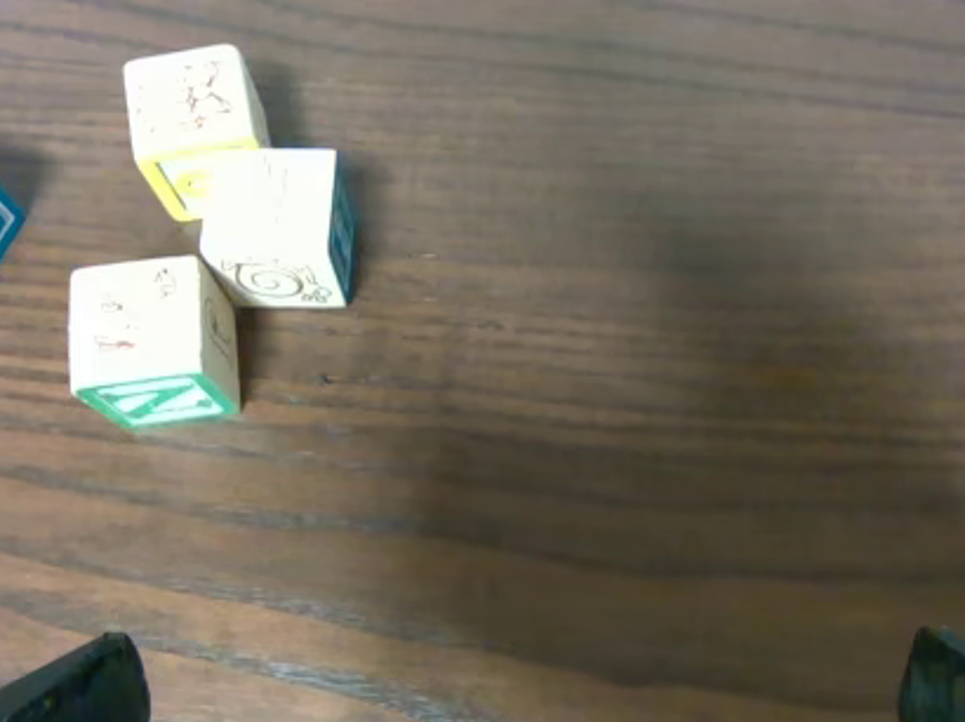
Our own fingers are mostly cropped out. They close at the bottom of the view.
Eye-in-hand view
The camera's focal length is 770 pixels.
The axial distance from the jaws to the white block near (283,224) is 11 centimetres.
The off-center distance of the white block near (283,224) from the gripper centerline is 5 centimetres left.
